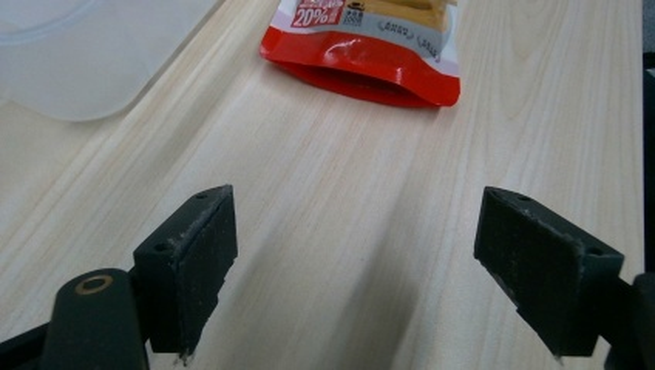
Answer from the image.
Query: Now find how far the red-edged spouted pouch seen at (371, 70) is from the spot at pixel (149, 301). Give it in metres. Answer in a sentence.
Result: The estimated distance from the red-edged spouted pouch seen at (371, 70) to the spot at pixel (149, 301) is 0.118 metres.
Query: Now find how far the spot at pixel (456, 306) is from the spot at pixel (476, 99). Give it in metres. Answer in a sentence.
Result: The estimated distance from the spot at pixel (456, 306) to the spot at pixel (476, 99) is 0.100 metres.
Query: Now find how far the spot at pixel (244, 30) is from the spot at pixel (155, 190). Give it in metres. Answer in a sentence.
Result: The estimated distance from the spot at pixel (244, 30) to the spot at pixel (155, 190) is 0.091 metres.
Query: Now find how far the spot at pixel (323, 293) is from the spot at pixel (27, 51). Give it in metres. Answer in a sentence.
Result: The estimated distance from the spot at pixel (323, 293) to the spot at pixel (27, 51) is 0.113 metres.
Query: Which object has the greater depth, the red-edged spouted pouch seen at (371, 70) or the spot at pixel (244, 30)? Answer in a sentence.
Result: From the camera's viewpoint, the farther of the red-edged spouted pouch seen at (371, 70) and the spot at pixel (244, 30) is the spot at pixel (244, 30).
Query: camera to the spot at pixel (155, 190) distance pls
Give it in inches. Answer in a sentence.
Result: The camera sees the spot at pixel (155, 190) at a depth of 5.0 inches.
